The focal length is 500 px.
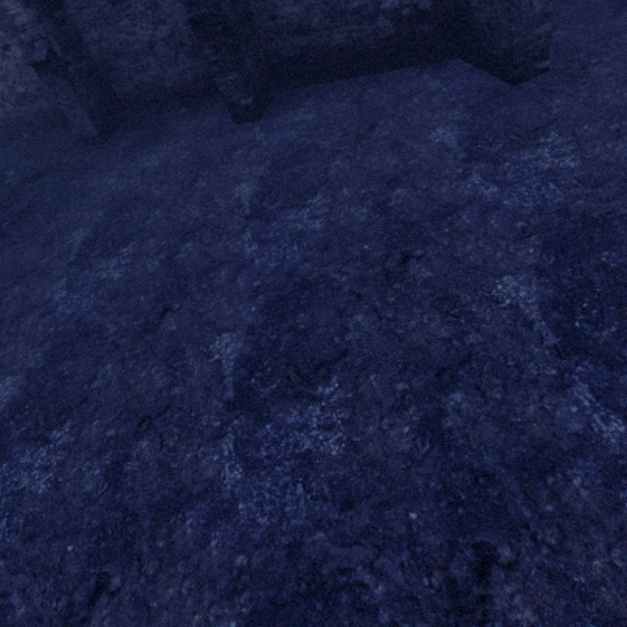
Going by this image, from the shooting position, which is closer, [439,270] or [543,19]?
[439,270]

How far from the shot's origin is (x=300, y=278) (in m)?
6.51

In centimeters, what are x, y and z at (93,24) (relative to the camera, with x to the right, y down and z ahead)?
(-492, -650, 1004)

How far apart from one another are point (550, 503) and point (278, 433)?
7.83 ft

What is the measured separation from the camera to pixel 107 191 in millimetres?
9660

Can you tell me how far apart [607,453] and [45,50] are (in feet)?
38.6

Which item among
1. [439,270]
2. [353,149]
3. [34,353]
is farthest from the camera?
[353,149]

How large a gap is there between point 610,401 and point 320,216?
418 centimetres

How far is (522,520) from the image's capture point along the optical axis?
4.18 m

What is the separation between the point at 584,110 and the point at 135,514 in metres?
7.67

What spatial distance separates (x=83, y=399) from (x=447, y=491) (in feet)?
14.4

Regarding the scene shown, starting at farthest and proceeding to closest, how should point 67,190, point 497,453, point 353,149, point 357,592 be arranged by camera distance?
point 67,190 > point 353,149 > point 497,453 > point 357,592

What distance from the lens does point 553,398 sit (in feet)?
15.4

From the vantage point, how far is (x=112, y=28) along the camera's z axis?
1004 centimetres

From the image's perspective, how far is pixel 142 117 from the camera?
38.6 ft

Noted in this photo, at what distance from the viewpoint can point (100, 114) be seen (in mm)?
11128

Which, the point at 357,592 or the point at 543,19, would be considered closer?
the point at 357,592

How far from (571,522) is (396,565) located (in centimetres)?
134

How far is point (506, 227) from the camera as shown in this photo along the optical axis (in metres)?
6.11

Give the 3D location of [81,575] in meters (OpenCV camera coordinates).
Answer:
(-2.20, 2.42, 4.79)

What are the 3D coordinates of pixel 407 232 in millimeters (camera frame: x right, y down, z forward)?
(1193, -1097, 6520)

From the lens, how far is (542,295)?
17.7 ft

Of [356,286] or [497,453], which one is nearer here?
[497,453]
